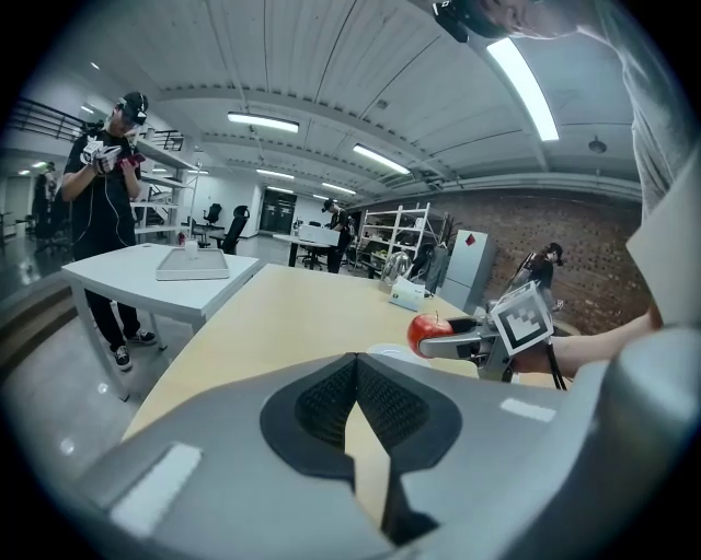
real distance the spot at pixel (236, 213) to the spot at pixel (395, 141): 271cm.
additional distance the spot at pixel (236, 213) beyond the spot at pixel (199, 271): 121cm.
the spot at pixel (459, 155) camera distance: 228cm.
